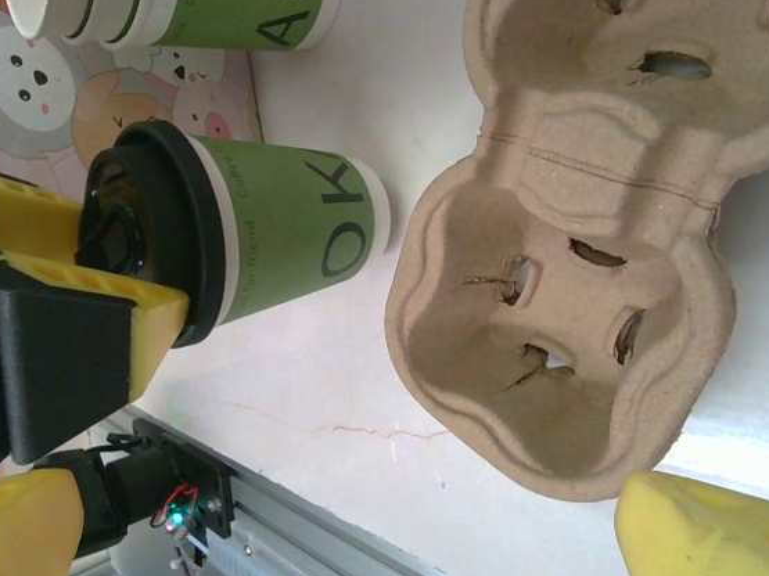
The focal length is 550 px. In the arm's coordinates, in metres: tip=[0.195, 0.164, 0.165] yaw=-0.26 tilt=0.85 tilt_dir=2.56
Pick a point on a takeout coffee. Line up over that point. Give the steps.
Takeout coffee: at (290, 236)
Spot straight below the gripper: (621, 355)
Error right in the picture ≈ -0.112 m
Error up in the picture ≈ 0.032 m
Picture right, in the arm's axes = (cos(yaw), sin(yaw)) = (cos(-0.26), sin(-0.26)) = (0.966, -0.257)
Picture up, in the arm's axes = (-sin(yaw), cos(yaw)) = (0.257, 0.966)
Move = error right × picture right + error up × picture up = -0.112 × (0.966, -0.257) + 0.032 × (0.257, 0.966) = (-0.100, 0.060) m
Goal = tip + move = (0.195, 0.164) + (-0.100, 0.060) = (0.095, 0.224) m
Distance to move = √((-0.100)² + 0.060²) = 0.117 m
Lined up before moving (within 0.02 m)? 0.117 ≥ 0.02, so no
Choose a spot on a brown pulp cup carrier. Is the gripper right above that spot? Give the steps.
Brown pulp cup carrier: at (566, 319)
Spot straight below the gripper: (621, 355)
Error right in the picture ≈ -0.031 m
Error up in the picture ≈ 0.002 m
Picture right, in the arm's axes = (cos(yaw), sin(yaw)) = (cos(-0.26), sin(-0.26)) = (0.966, -0.257)
Picture up, in the arm's axes = (-sin(yaw), cos(yaw)) = (0.257, 0.966)
Move = error right × picture right + error up × picture up = -0.031 × (0.966, -0.257) + 0.002 × (0.257, 0.966) = (-0.029, 0.010) m
Goal = tip + move = (0.195, 0.164) + (-0.029, 0.010) = (0.166, 0.174) m
Distance to move = √((-0.029)² + 0.010²) = 0.031 m
Lined up (within 0.02 m)? 0.031 ≥ 0.02, so no
